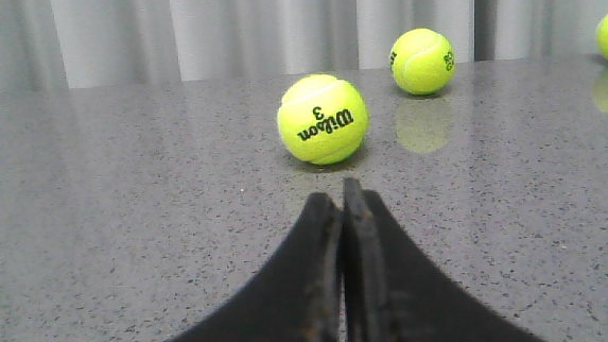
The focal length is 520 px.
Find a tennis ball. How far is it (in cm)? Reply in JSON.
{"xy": [324, 117], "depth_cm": 36.4}
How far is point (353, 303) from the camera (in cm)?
10.0
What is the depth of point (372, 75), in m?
0.635
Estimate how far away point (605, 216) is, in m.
0.303
